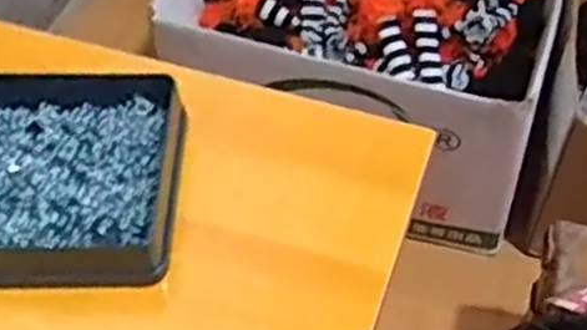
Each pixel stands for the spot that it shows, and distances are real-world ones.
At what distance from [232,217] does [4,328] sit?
0.372ft

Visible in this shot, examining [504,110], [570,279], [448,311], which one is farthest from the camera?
[448,311]

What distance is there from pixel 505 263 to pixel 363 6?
1.110 ft

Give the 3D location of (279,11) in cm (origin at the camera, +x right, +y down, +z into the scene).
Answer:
(-1.4, -16.3, 93.9)

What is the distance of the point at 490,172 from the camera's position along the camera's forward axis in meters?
0.869

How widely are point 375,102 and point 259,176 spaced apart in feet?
1.286

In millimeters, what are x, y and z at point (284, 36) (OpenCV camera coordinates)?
(-9, -134, 925)

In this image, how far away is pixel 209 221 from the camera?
44.6 cm

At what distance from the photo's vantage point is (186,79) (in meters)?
0.492

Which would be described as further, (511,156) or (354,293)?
(511,156)

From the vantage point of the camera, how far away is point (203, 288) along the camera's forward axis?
0.427 metres

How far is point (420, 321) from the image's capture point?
3.072 ft

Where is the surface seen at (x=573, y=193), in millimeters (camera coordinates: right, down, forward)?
(288, 30, 879)

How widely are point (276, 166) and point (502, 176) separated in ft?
1.522

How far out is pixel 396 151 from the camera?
47.1 centimetres

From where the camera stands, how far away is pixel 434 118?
2.711 ft

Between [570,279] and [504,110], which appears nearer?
[570,279]

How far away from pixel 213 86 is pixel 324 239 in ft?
0.382

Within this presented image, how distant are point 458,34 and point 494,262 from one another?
27.1 cm

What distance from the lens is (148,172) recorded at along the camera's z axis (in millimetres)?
454

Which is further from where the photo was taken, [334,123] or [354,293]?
[334,123]

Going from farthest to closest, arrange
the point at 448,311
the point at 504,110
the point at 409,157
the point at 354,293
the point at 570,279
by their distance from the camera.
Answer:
the point at 448,311 → the point at 504,110 → the point at 570,279 → the point at 409,157 → the point at 354,293

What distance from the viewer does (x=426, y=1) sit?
880 millimetres
